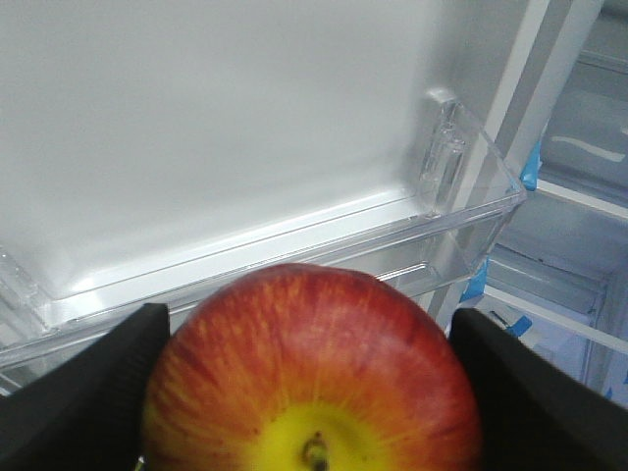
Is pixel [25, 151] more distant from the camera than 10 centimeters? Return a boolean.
True
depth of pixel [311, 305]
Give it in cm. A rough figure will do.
9 centimeters.
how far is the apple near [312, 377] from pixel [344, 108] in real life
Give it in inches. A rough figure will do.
7 inches.
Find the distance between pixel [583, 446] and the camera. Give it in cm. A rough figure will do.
7 centimeters.
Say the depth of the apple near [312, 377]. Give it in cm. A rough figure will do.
9 centimeters.
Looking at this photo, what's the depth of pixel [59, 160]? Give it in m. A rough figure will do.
0.19 meters.
